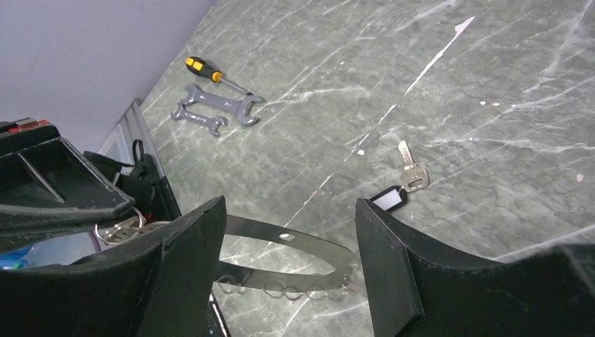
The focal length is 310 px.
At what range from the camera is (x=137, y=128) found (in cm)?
64.7

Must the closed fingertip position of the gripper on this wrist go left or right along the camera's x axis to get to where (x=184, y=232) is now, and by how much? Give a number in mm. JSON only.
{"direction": "left", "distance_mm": 33}

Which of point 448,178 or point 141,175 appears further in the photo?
point 141,175

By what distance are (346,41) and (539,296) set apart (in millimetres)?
395

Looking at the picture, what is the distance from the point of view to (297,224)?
34.5cm

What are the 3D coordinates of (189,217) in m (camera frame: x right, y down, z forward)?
(-0.043, 0.019, 0.115)

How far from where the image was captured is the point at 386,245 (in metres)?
0.093

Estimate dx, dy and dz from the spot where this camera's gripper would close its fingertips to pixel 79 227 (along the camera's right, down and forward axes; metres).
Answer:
(-0.116, 0.014, 0.015)

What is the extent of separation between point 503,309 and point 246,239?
0.356 meters

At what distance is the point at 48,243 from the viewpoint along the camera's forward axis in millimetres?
723

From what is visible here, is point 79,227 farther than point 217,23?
No

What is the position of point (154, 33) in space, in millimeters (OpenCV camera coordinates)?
(-310, -279, 631)

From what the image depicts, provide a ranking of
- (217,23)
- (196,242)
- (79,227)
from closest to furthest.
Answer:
(196,242)
(79,227)
(217,23)

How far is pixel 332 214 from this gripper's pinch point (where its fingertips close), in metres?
0.181

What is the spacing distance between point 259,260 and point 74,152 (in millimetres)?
227

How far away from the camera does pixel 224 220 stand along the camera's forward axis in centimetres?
14.5

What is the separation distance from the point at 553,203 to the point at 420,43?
0.662 ft

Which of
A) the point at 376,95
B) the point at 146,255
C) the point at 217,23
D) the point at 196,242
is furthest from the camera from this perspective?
the point at 217,23

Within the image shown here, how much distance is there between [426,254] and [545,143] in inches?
9.20

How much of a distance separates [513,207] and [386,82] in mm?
177

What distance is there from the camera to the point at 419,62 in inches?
12.67

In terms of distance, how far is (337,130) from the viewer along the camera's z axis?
1.163ft

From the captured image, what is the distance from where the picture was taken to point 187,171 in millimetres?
497

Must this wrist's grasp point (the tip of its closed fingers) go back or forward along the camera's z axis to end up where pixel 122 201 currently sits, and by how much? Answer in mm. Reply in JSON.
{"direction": "forward", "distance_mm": 18}

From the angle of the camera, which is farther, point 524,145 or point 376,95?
point 376,95

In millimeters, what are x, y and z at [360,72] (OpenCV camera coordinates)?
(69, -112, 361)

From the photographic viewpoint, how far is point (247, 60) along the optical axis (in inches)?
19.73
